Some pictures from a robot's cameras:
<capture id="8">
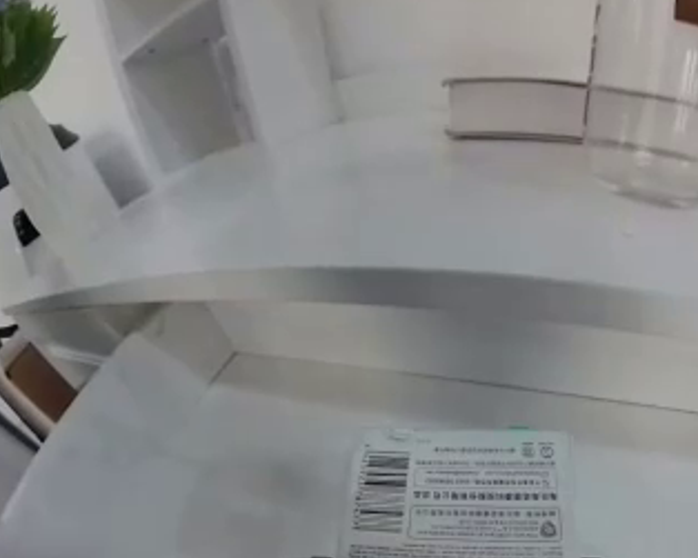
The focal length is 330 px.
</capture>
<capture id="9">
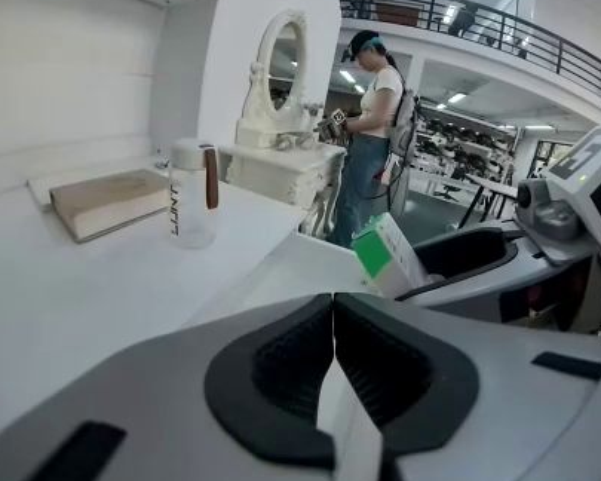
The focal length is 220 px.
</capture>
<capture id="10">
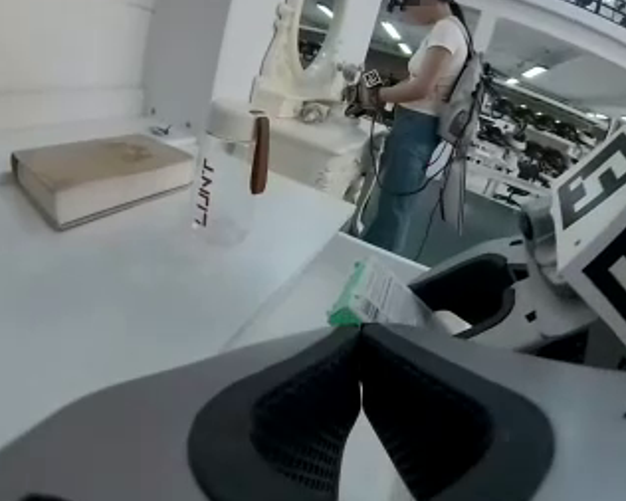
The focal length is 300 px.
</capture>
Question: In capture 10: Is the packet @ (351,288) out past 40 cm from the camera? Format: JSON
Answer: {"estimate": false}

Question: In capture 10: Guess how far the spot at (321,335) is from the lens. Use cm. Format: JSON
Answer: {"estimate_cm": 10.4}

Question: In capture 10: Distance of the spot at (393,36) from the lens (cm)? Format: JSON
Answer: {"estimate_cm": 370.8}

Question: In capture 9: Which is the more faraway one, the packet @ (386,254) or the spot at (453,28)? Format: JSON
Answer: {"estimate": "spot at (453,28)"}

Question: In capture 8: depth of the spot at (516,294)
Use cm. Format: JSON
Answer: {"estimate_cm": 9.9}

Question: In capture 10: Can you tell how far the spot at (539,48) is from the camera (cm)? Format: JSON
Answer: {"estimate_cm": 261.8}

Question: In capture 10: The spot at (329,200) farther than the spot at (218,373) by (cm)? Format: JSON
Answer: {"estimate_cm": 46.7}

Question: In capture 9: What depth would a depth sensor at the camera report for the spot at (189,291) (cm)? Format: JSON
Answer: {"estimate_cm": 28.0}

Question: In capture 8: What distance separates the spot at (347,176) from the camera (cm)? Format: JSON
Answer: {"estimate_cm": 26.3}

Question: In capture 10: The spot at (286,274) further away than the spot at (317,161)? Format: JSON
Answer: {"estimate": false}

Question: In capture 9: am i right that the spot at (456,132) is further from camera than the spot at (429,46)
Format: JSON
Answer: {"estimate": true}

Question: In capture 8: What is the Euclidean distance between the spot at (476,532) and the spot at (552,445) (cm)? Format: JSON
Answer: {"estimate_cm": 3.4}

